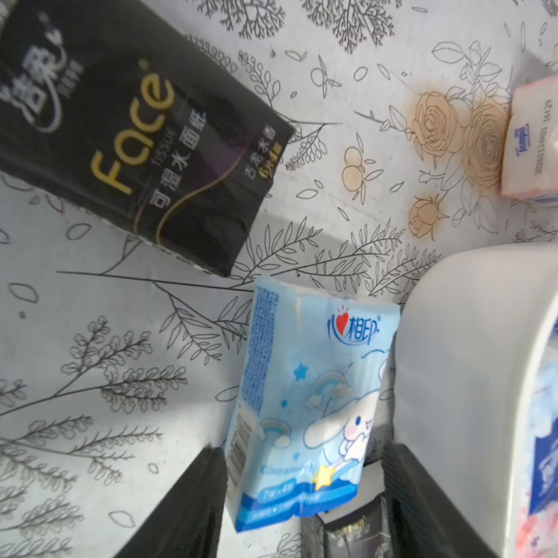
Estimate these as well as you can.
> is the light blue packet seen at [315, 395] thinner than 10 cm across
yes
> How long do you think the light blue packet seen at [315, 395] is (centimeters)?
My estimate is 7.1 cm.
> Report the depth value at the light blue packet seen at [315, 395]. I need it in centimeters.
Somewhere near 9.9 cm.
